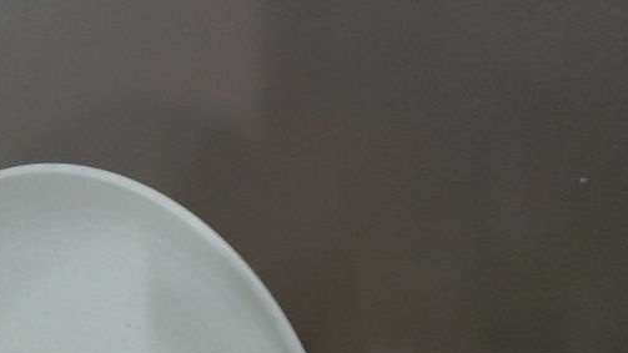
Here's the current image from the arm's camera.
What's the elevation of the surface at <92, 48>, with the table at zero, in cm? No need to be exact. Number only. 0
